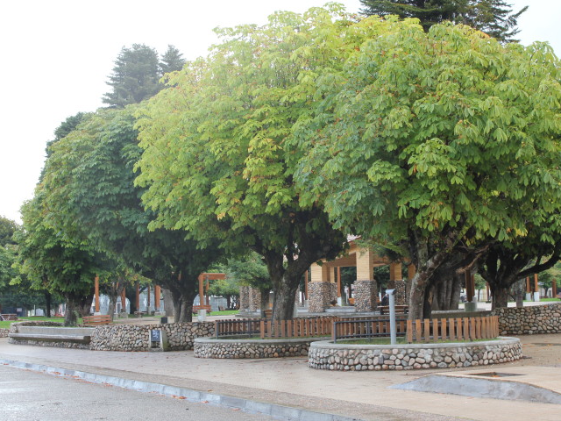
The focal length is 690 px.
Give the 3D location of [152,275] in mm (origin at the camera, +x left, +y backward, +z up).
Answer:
(5659, -30599, -2898)

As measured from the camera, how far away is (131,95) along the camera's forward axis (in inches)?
2755

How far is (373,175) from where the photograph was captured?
1546cm

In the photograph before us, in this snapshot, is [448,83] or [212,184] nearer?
[448,83]

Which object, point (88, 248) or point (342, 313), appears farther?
point (342, 313)

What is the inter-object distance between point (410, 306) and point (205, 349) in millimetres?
7716

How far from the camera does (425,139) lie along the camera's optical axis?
15706 millimetres

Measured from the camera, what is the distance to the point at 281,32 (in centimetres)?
2119

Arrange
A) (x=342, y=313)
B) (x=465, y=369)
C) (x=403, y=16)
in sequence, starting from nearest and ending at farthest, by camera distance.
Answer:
1. (x=465, y=369)
2. (x=403, y=16)
3. (x=342, y=313)

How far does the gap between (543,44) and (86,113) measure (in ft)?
128

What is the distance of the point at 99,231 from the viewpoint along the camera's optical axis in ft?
88.0

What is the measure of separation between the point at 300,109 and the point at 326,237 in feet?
18.2

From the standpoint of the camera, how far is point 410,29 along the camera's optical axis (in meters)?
16.6

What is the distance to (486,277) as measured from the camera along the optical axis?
30.6 meters

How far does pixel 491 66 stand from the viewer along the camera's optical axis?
52.5ft

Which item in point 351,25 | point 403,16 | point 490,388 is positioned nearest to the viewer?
point 490,388

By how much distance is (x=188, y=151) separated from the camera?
2144 centimetres

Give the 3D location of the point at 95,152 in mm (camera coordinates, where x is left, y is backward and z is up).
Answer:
(7246, -26968, 2278)

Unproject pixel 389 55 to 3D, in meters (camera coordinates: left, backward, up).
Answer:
(-2.60, -16.42, 3.69)

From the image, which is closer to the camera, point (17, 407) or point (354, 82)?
point (17, 407)

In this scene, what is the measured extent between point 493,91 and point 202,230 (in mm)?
10963

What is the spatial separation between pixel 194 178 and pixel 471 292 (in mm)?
24192

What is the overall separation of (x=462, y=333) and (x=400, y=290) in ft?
100.0
